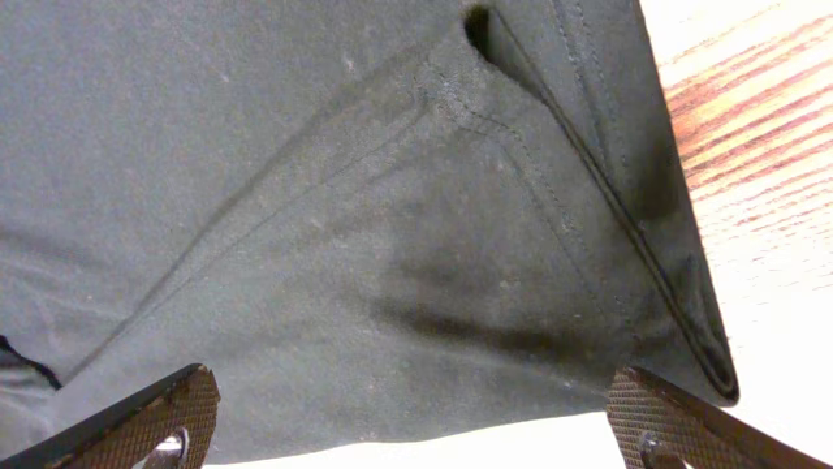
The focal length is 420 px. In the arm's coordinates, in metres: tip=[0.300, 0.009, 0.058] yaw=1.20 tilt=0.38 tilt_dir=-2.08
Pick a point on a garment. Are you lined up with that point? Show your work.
Garment: at (345, 202)
Where the gripper would land: (482, 264)
Offset right in the picture ≈ -0.057 m
Offset up in the picture ≈ 0.017 m
Picture right, in the arm's axes = (cos(yaw), sin(yaw)) = (cos(1.20), sin(1.20)) = (0.362, 0.932)
Picture up, in the arm's axes = (-sin(yaw), cos(yaw)) = (-0.932, 0.362)
Move = offset right × picture right + offset up × picture up = -0.057 × (0.362, 0.932) + 0.017 × (-0.932, 0.362) = (-0.036, -0.047) m
New position = tip + move = (0.300, 0.009) + (-0.036, -0.047) = (0.264, -0.038) m
Distance to move = √((-0.036)² + (-0.047)²) = 0.059 m
Lined up (within 0.02 m)? 0.059 ≥ 0.02, so no
